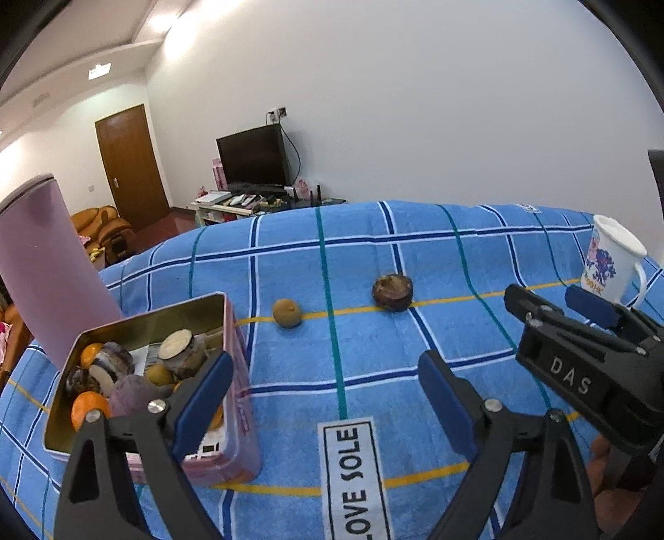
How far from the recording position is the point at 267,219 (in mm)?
302

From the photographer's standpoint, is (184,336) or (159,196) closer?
(184,336)

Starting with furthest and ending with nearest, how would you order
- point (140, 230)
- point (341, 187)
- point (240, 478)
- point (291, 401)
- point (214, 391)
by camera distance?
point (140, 230), point (341, 187), point (291, 401), point (240, 478), point (214, 391)

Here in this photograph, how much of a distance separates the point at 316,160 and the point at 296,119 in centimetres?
32.6

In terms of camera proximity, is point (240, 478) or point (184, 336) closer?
point (240, 478)

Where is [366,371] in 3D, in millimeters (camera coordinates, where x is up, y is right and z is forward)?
(-68, 32, 188)

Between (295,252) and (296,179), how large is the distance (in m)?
1.597

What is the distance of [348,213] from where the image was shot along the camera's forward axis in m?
0.290

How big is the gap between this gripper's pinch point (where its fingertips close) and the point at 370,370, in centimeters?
7.5

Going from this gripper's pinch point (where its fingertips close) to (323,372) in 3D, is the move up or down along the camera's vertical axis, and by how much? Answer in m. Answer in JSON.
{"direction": "down", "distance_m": 0.035}

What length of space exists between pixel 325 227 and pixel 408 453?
238 mm

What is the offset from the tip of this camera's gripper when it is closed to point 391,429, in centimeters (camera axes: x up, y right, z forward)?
(-6.2, 4.4, 1.5)

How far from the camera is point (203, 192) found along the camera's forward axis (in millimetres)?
2143

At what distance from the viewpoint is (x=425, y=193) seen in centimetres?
120.2

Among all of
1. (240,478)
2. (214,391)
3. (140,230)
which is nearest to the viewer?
(214,391)

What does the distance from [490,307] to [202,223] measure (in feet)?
8.395

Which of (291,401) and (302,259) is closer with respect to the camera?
(291,401)

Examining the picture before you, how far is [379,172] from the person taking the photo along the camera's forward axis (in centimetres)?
130.5

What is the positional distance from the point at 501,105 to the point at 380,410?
1.261 m

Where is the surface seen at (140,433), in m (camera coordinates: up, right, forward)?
(-0.045, -0.055, 0.051)

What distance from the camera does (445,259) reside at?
0.262 metres

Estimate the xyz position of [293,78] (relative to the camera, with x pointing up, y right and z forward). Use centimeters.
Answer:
(132.9, -20.9, 123.7)

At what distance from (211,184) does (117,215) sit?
64.08 inches

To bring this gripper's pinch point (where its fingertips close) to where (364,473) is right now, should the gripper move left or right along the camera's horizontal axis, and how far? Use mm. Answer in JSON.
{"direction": "right", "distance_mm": 24}

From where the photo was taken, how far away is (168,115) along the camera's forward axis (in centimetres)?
237.2

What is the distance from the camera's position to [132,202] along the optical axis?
3057mm

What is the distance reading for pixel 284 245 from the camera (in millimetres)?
279
